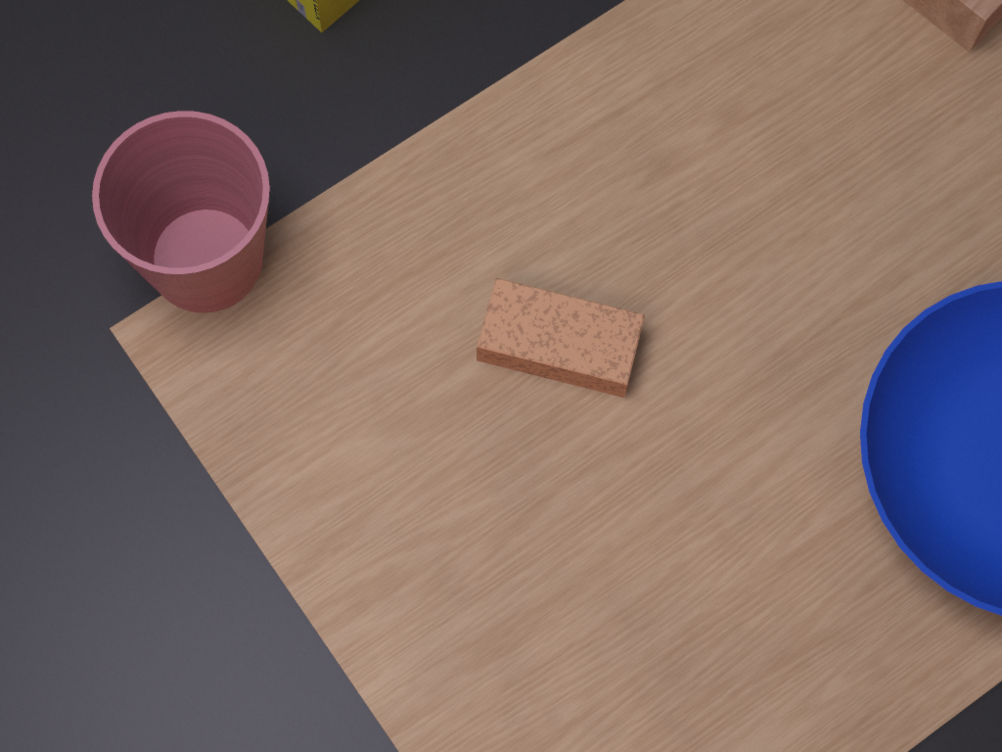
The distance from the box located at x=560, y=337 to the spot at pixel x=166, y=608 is 225 millimeters.
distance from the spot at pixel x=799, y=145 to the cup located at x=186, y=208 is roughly 310 millimeters
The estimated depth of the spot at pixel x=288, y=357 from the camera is 937 millimeters.
